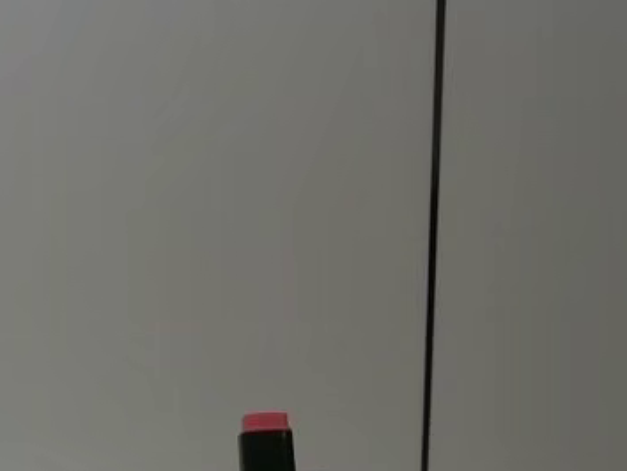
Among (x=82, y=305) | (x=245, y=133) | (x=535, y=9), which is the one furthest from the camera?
(x=82, y=305)

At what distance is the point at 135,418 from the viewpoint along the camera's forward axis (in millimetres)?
406

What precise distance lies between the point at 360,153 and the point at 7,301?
8.63 inches

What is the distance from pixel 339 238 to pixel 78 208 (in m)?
0.141

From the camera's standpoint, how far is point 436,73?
33.8 cm

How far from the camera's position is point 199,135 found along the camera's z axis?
13.98 inches

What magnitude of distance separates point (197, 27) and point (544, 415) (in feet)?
0.885

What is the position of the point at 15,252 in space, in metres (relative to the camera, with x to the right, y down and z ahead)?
(-0.169, 0.009, 0.383)

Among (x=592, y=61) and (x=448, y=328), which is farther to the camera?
(x=448, y=328)

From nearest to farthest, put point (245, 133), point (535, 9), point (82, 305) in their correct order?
point (535, 9) → point (245, 133) → point (82, 305)

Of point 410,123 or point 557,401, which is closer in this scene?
point 410,123

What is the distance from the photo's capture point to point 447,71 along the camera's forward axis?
0.336 m

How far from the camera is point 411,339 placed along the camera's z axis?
376 millimetres

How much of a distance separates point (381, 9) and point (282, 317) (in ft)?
0.532

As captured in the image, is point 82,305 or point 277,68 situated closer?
point 277,68

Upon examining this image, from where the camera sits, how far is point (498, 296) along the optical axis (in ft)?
1.193

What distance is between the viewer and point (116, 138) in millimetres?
359

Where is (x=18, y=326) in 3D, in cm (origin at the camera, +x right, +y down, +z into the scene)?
(-17.4, 5.4, 39.6)

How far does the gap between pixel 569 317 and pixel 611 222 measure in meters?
0.052

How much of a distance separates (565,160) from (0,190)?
0.291m

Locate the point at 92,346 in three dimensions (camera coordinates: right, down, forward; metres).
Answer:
(-0.129, 0.065, 0.394)

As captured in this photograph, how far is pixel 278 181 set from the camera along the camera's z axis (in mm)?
358

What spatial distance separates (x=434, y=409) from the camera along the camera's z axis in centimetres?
38.6
